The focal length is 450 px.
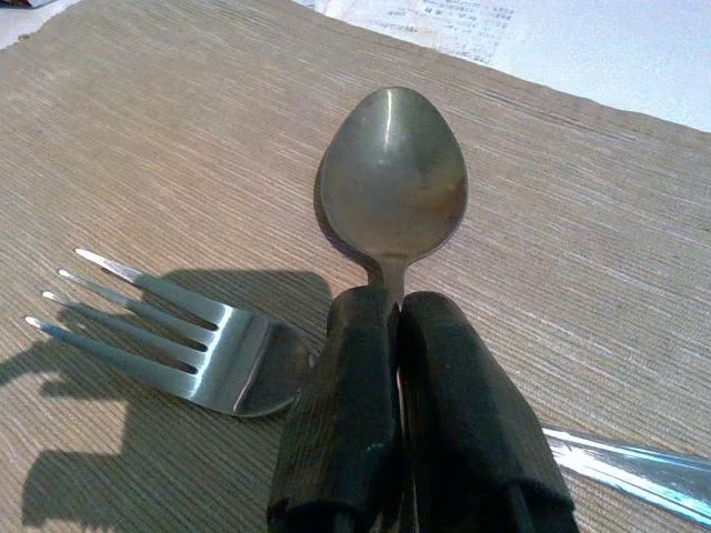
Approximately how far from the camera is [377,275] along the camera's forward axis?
0.422 ft

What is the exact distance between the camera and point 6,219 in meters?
0.15

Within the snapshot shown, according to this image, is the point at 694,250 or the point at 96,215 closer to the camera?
the point at 694,250

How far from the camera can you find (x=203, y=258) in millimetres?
134

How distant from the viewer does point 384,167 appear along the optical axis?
13.9 centimetres

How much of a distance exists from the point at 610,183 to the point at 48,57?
0.744 feet

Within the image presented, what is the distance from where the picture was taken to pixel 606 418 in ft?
0.33

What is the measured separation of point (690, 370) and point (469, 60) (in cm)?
12.4

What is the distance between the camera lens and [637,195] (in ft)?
0.43

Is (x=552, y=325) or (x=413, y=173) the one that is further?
(x=413, y=173)

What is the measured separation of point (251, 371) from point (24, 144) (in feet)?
0.44

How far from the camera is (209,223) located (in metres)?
0.14

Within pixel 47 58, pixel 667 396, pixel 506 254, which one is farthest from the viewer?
pixel 47 58

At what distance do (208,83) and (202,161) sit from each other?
4.0 centimetres

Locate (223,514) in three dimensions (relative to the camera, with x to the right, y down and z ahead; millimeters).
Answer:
(-30, 55, 101)

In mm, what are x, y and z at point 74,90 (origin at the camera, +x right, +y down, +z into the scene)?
(-114, -73, 180)

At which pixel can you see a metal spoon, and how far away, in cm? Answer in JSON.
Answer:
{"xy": [391, 183], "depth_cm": 13.8}

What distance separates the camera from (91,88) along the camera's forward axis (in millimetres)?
179

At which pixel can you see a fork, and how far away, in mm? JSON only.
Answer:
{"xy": [194, 349], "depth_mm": 120}
